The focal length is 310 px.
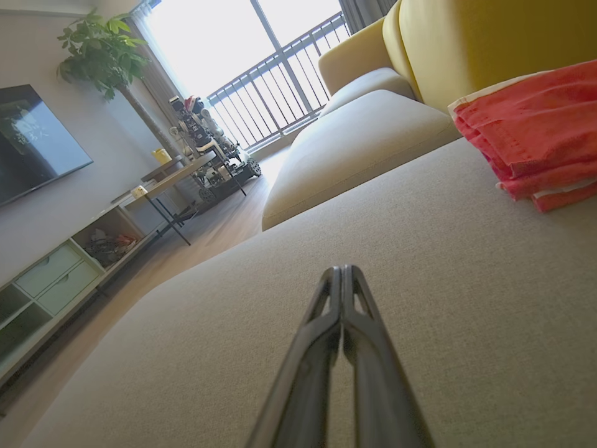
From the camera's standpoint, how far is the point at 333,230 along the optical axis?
40.0 cm

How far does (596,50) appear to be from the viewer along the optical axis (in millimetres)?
486

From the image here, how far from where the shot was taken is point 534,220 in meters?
0.23

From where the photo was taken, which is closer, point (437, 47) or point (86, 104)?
point (437, 47)

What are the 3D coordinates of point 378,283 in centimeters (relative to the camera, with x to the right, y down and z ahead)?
(7.2, 5.4, 26.9)

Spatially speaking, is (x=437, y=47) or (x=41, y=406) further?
(x=41, y=406)

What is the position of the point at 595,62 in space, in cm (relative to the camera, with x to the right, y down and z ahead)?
(26.5, -14.8, 24.5)

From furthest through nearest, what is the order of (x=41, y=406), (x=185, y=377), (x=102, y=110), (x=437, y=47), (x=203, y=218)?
(x=102, y=110)
(x=203, y=218)
(x=41, y=406)
(x=437, y=47)
(x=185, y=377)

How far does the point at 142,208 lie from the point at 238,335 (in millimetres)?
2892

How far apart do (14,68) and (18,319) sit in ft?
7.15

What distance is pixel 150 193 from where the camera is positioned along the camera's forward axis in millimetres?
2397

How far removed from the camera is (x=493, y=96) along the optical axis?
0.967 ft

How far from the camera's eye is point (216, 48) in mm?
4105

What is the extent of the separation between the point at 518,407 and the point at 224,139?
336.4cm

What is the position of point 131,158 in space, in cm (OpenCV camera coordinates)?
(-173.8, -67.3, 349.8)

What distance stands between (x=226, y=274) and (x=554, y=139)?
0.43 meters

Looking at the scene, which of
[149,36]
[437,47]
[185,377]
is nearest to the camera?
[185,377]

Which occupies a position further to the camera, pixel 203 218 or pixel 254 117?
pixel 254 117

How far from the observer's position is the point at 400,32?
1.53 metres

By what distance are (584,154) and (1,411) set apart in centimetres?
256.3

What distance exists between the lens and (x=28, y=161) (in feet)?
8.38

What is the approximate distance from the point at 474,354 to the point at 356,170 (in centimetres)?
59.7

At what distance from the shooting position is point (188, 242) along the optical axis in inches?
97.27
